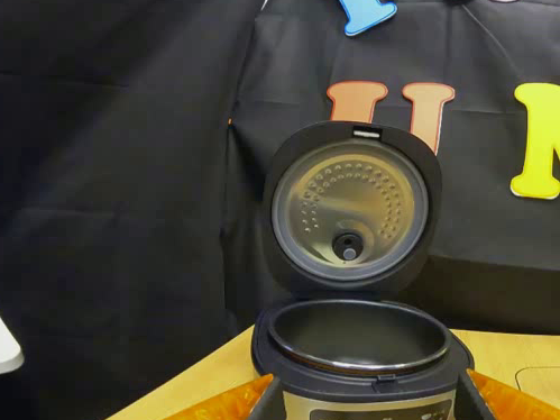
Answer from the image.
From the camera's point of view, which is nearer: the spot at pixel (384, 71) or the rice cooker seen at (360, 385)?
rice cooker seen at (360, 385)
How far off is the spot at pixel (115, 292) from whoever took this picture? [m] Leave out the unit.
0.811
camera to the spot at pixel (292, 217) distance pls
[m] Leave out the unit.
0.429
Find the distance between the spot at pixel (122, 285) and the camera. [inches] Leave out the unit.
32.4
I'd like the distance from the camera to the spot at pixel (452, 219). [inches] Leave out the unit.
26.6
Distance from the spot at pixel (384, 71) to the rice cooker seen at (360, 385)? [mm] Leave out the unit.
801
